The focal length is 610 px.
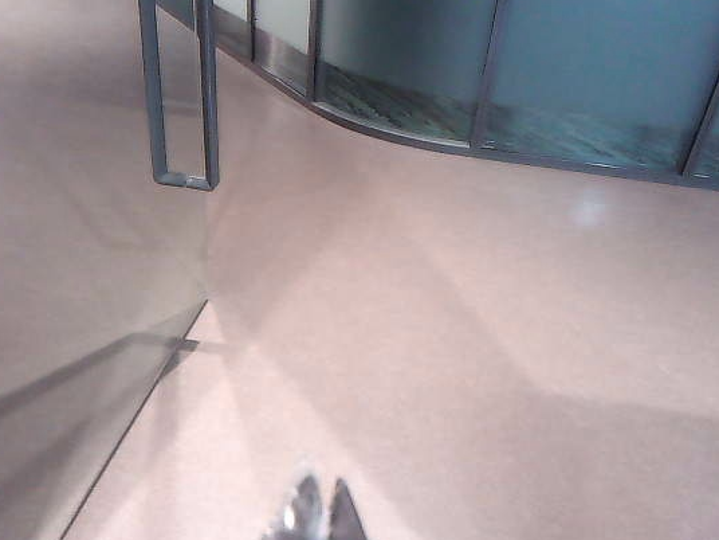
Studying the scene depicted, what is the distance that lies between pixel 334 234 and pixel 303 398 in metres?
0.778

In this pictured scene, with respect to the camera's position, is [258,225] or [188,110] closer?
[188,110]

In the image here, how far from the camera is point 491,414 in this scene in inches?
53.80

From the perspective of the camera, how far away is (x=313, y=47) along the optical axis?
9.593 feet

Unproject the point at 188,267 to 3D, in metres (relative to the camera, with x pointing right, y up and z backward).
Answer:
(-0.431, 0.005, -1.554)

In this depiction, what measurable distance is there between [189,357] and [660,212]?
1.938 metres

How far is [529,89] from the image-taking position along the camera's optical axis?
2.622 meters

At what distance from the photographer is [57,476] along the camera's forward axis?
989 millimetres

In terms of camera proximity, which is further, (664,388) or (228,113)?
(228,113)

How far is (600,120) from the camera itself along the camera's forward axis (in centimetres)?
265.1

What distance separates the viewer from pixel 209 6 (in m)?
1.195

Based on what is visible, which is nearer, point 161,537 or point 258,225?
point 161,537

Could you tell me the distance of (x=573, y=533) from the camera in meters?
1.107

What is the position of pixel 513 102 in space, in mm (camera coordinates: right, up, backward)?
(680, 740, -2667)

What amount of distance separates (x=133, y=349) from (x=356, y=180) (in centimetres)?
135.0

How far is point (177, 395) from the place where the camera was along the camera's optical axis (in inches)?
53.12

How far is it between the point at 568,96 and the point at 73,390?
2311 mm
